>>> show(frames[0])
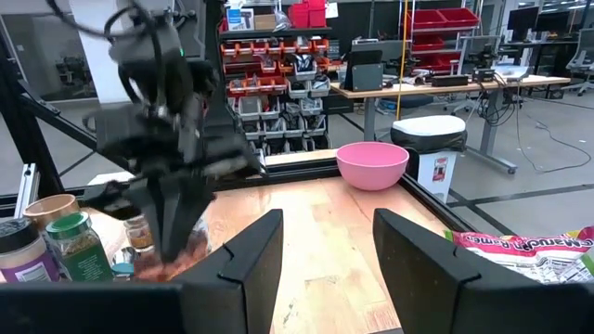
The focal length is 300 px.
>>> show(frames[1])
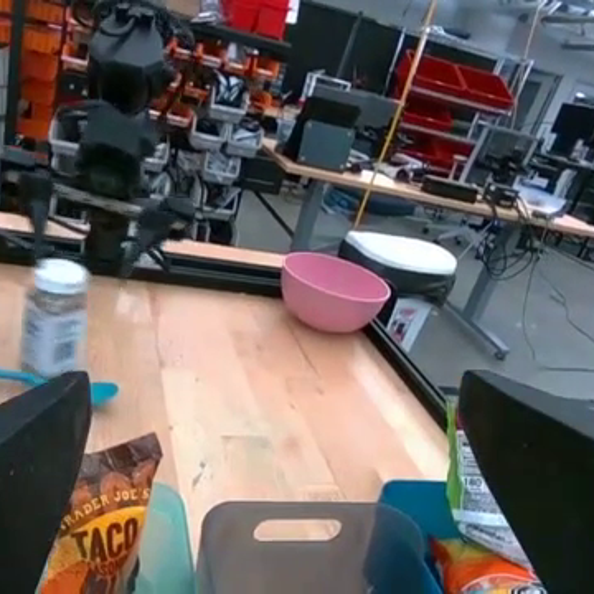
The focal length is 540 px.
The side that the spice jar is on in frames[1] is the left.
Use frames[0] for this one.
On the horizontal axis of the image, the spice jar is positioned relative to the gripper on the left.
